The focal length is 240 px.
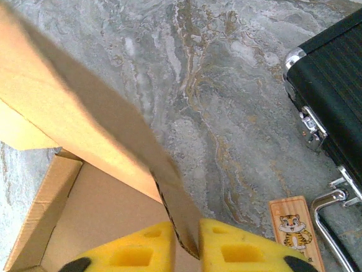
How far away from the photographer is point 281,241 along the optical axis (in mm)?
186

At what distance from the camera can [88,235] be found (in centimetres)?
27.5

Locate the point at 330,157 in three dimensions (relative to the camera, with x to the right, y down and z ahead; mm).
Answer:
(125, 18, 199)

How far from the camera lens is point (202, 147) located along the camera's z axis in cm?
24.9

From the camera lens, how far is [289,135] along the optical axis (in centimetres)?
21.7

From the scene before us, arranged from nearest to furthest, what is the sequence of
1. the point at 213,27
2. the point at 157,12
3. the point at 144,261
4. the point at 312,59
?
the point at 144,261
the point at 312,59
the point at 213,27
the point at 157,12

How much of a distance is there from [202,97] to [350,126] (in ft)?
0.48

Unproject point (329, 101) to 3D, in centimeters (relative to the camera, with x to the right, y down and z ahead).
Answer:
(9.5, -2.2, 15.3)

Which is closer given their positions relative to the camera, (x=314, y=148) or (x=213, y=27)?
(x=314, y=148)

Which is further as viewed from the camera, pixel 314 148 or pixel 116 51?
pixel 116 51

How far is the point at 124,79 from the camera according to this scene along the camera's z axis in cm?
31.8

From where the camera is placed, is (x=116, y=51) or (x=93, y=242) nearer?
(x=93, y=242)

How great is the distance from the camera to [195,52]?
0.28m

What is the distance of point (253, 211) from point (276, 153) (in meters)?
0.06

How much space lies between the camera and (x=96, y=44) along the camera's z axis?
359mm

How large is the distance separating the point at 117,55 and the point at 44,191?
195 millimetres

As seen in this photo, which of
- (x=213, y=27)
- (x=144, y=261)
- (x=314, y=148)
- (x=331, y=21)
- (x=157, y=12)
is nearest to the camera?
(x=144, y=261)

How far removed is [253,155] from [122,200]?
5.79 inches

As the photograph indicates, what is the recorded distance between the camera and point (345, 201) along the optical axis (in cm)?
16.4

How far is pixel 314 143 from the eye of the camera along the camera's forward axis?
0.603 ft

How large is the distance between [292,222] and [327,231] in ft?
0.08

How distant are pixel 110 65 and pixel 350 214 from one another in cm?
31.6

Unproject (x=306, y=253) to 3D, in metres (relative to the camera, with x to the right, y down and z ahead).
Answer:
(0.094, 0.088, 0.177)
